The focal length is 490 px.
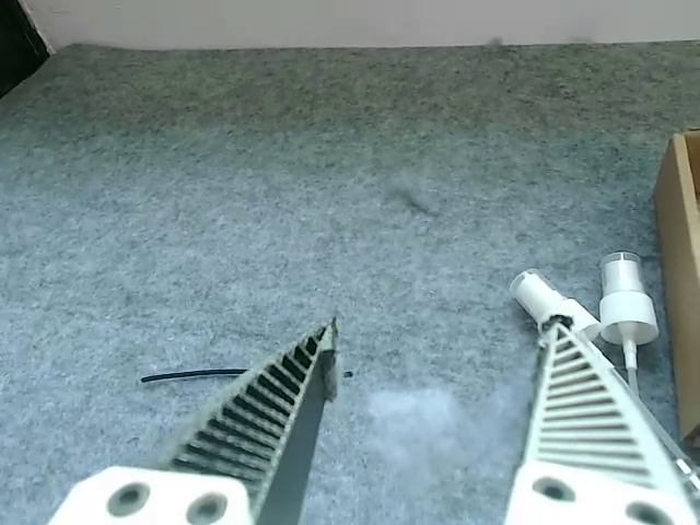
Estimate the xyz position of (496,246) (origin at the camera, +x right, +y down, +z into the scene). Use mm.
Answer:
(82, -8, 275)

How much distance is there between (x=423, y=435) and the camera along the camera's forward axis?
217mm

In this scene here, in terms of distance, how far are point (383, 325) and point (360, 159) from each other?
13.4cm

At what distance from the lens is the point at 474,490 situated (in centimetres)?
20.1

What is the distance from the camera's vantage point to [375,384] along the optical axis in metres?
0.235

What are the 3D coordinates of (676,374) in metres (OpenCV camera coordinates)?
(0.140, 0.048, 0.211)

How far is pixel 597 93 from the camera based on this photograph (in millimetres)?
344

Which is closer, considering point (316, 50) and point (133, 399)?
point (133, 399)

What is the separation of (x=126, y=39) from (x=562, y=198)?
43.5cm

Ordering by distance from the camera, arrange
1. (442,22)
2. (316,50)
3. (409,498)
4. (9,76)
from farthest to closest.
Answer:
(9,76) → (316,50) → (442,22) → (409,498)

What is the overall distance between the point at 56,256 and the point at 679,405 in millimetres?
354

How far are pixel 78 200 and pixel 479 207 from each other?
28.0cm

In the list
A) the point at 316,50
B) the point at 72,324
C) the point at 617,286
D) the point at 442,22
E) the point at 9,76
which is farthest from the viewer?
the point at 9,76

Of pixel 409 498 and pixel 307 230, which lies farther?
pixel 307 230

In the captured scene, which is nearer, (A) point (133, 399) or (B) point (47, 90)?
(A) point (133, 399)

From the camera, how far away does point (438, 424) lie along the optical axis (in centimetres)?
21.9

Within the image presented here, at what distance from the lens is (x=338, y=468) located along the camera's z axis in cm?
21.4

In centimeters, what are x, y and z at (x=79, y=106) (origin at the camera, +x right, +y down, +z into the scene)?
(-23.8, -13.6, 43.8)

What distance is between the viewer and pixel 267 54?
44.6 centimetres

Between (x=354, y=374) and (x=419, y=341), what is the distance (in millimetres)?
36

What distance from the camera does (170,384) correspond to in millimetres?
252

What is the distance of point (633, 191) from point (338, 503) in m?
0.233

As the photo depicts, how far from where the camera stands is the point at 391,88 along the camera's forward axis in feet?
1.262
